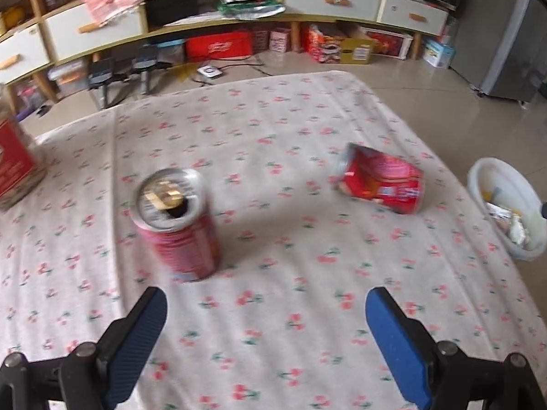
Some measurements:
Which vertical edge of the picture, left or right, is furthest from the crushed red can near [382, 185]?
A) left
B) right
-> A
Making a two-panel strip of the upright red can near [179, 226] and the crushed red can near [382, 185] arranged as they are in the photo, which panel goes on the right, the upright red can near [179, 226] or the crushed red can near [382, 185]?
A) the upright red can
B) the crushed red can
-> B
